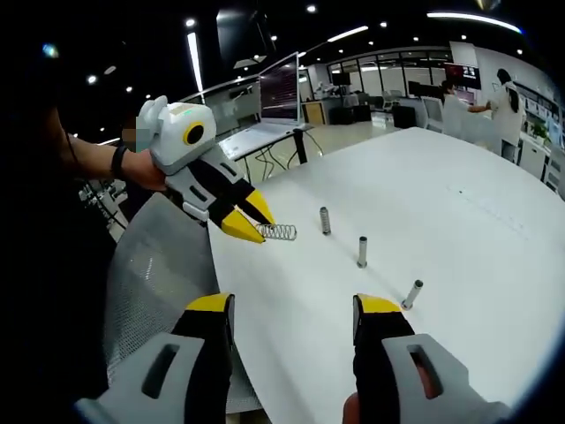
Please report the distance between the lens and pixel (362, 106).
approx. 425.7 centimeters
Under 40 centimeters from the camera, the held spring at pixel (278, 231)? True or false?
true
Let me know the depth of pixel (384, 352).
approx. 4.9 centimeters
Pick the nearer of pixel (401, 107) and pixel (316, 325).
pixel (316, 325)
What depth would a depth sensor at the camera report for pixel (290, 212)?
approx. 44.0 centimeters
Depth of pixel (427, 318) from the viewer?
approx. 16.9 centimeters
